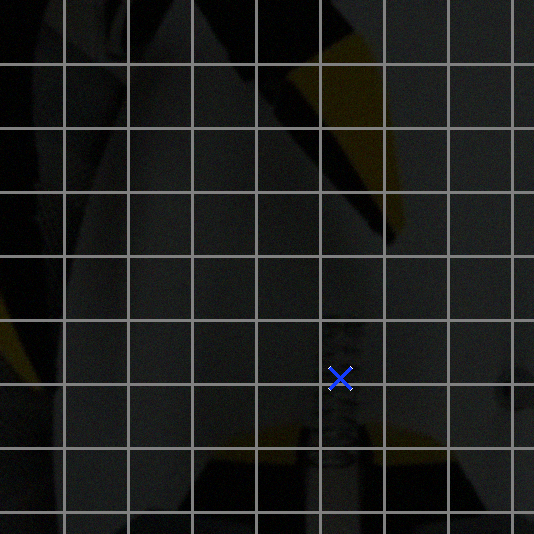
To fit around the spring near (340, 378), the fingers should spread 16 mm.
